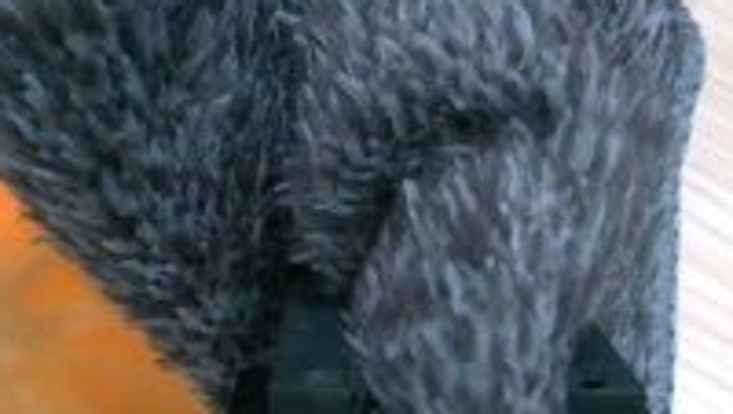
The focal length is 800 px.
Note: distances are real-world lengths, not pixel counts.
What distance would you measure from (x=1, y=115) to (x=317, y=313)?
3.6 cm

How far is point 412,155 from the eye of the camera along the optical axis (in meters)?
0.08

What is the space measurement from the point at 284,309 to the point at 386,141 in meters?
0.02

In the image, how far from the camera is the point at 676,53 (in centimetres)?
9.3

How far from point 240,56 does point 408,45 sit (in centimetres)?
1.7

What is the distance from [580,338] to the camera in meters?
0.08

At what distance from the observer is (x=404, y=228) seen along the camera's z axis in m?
0.08

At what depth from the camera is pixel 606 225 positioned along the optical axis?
0.08 m

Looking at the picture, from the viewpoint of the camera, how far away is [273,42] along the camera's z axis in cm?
8.4

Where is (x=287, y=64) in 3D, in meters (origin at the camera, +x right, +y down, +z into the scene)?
(-0.008, -0.015, 0.084)

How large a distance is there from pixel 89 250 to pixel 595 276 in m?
0.05

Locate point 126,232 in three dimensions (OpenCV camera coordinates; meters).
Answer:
(-0.024, 0.003, 0.079)

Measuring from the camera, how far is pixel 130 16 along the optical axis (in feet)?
0.24

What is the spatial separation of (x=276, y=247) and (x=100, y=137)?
2.3 cm

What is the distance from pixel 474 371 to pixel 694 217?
0.718ft

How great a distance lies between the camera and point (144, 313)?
0.08 meters

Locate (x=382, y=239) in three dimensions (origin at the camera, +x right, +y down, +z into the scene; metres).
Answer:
(0.002, 0.003, 0.080)

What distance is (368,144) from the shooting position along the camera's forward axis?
0.08m
